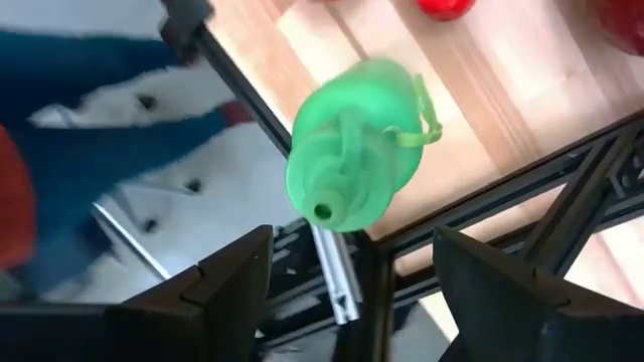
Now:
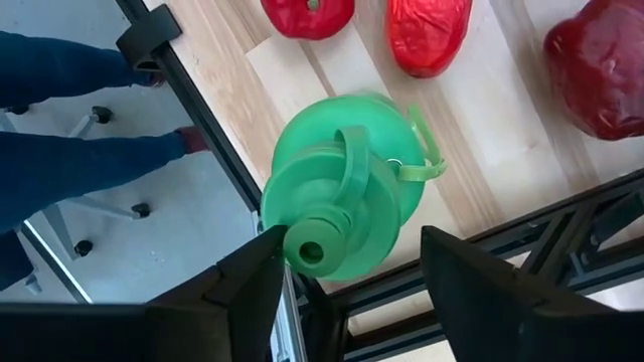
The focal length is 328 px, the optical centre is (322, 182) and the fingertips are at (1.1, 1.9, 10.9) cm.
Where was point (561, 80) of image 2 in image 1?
[596, 0]
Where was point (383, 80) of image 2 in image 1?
[409, 29]
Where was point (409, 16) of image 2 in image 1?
out of view
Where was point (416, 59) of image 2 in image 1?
[438, 3]
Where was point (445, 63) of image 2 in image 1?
[468, 2]
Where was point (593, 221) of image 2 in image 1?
[635, 145]
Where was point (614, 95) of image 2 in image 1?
out of view
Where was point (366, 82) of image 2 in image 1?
[392, 33]
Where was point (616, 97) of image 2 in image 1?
out of view
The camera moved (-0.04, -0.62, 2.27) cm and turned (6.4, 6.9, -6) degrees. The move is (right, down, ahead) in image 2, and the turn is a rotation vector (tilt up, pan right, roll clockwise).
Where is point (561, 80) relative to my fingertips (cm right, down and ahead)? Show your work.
Match in image 1: (596, 0)
Lens distortion: small
Corrected for the turn = (596, 0) rotated by (-6.4, -6.9, 6) degrees = (537, 82)
Shift in x = 537 - 561 = -24 px
Pixels from centre = 537 - 322 = 215 px
Depth = (focal length × move right - pixels from centre × move ahead) / shift = (328 × (-0.04) - 215 × 2.27) / (-24) = (-13.12 - 488.05) / (-24) = -501.17 / (-24) = 20.9 cm
Right of the camera ≈ 15.4 cm
Down from the camera ≈ -6.6 cm
From the fingertips = (right, down, depth) - fingertips = (15.4, -6.6, 20.9) - (1.1, 1.9, 10.9) = (14.3, -8.5, 10.0) cm
Between the fingers? no
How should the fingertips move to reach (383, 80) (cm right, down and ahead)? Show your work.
Match in image 1: (409, 29)
Lens distortion: small
Corrected for the turn = (409, 29) rotated by (-6.4, -6.9, 6) degrees = (378, 82)
Shift in x = 378 - 383 = -5 px, too small to triangulate
Depth ≈ 25.9 cm
Right of the camera = (x - centre x) × depth / focal length = (383 - 322) × 25.9 / 328 = 4.8 cm
Down from the camera = (y - centre y) × depth / focal length = (80 - 182) × 25.9 / 328 = -8.1 cm
From the fingertips = (right, down, depth) - fingertips = (4.8, -8.1, 25.9) - (1.1, 1.9, 10.9) = (3.7, -10.0, 15.0) cm
Between the fingers? no
